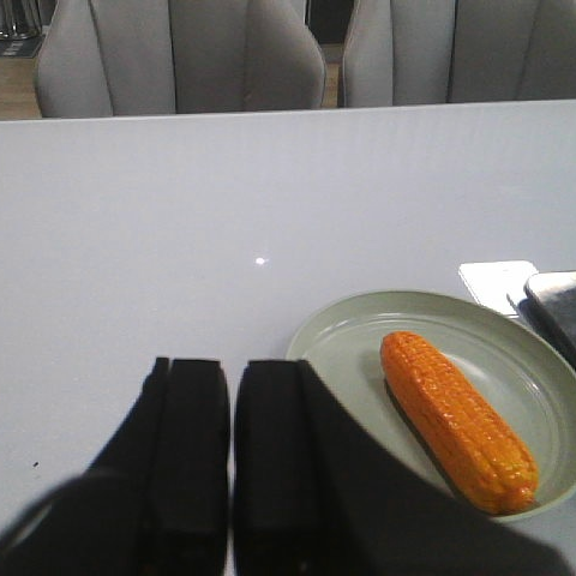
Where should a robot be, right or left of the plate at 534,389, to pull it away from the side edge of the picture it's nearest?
left

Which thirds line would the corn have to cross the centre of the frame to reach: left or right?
left

